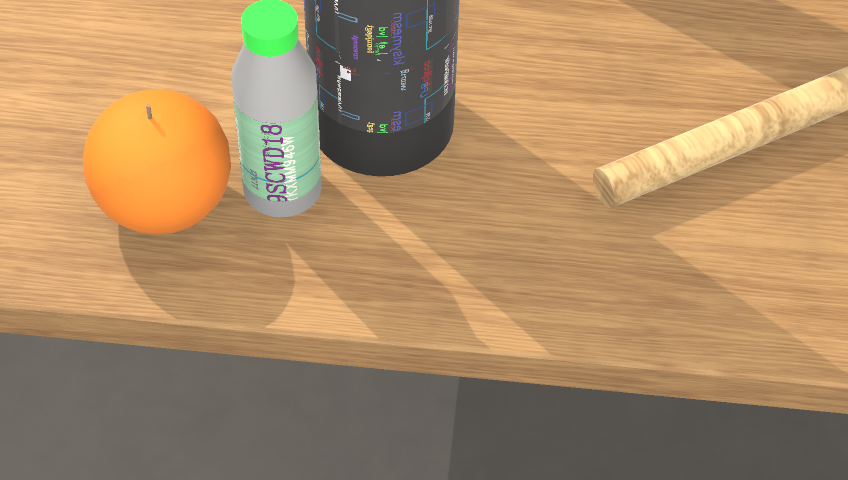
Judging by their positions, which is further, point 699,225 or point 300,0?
point 300,0

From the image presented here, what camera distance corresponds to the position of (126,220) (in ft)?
3.292

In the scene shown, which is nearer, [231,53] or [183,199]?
[183,199]

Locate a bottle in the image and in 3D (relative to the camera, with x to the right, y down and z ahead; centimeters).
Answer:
(276,112), at (-8.0, -7.0, 97.5)

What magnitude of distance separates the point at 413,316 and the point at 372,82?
13.4cm

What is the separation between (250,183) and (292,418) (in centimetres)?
76.8

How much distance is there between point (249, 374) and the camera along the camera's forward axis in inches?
71.01

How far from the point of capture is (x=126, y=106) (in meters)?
1.000

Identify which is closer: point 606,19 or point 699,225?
point 699,225

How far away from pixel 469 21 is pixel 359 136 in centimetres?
14.8

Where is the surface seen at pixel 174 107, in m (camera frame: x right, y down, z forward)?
(-0.140, -0.074, 1.000)

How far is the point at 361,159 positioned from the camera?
105.9 cm

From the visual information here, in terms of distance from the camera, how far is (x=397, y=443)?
5.767ft

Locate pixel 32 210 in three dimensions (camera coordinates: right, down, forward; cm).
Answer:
(-23.0, -1.7, 105.0)

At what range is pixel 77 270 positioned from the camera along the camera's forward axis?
1024 mm

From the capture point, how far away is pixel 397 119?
1029 mm

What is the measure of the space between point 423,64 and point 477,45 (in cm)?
14.0

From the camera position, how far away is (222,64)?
3.679 feet
